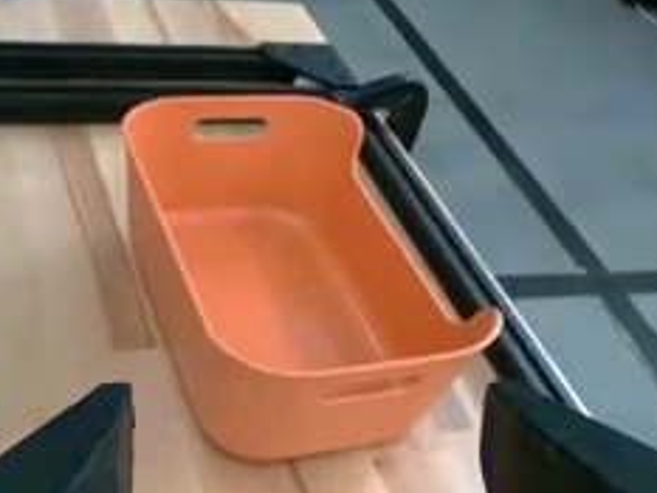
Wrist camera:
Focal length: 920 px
From the lens, the spot at pixel [243, 161] is about 21.5 in away.
In this image, the depth of the spot at pixel [548, 429] is roughly 3.7 in.
The real-world distance between the spot at pixel [243, 161] and the spot at pixel [590, 333] is approximately 60.2 in.
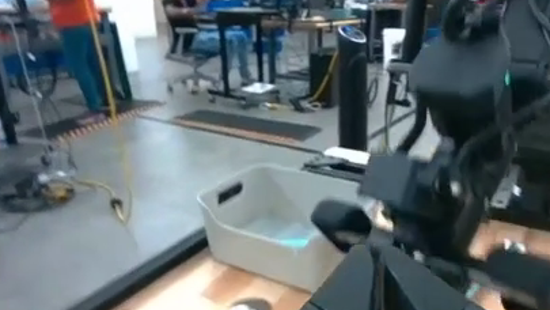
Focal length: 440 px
From the lens, the spot at pixel [241, 21] is about 173.2 in away.
In this image, the depth of the spot at pixel [515, 68] is roughly 13.3 in.
The real-world distance between the spot at pixel [275, 242] and the spot at pixel [241, 21] is approximately 164.1 in.
